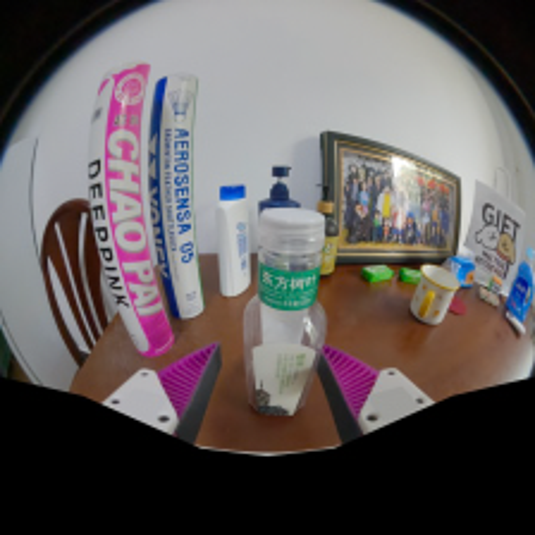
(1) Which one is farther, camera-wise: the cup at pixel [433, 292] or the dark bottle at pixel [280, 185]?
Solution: The dark bottle, by depth.
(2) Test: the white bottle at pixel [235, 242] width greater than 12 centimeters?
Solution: no
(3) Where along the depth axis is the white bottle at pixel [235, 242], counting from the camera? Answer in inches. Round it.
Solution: 14 inches, roughly.
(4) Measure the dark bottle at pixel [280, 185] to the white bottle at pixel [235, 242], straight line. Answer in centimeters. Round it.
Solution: My estimate is 14 centimeters.
